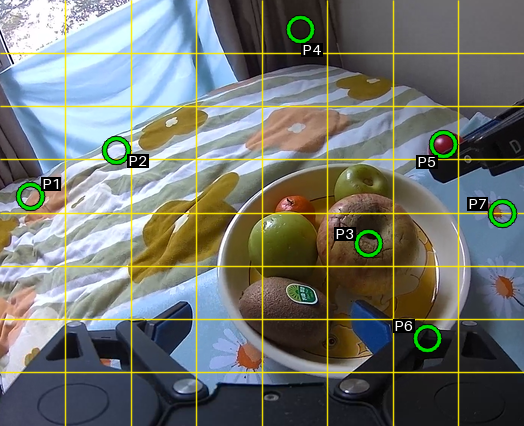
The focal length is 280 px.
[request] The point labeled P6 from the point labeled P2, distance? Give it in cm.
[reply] 103.8
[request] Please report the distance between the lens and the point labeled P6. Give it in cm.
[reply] 8.1
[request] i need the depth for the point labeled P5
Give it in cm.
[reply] 15.8
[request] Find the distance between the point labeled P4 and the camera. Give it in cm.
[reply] 117.3
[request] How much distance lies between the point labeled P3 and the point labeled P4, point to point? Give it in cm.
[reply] 137.9
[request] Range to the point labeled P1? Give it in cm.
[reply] 88.7
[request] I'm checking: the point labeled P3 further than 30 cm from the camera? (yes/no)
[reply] No
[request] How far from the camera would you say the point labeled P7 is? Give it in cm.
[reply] 22.0
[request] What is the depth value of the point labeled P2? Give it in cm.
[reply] 89.8
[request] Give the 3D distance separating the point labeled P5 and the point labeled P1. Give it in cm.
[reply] 131.2
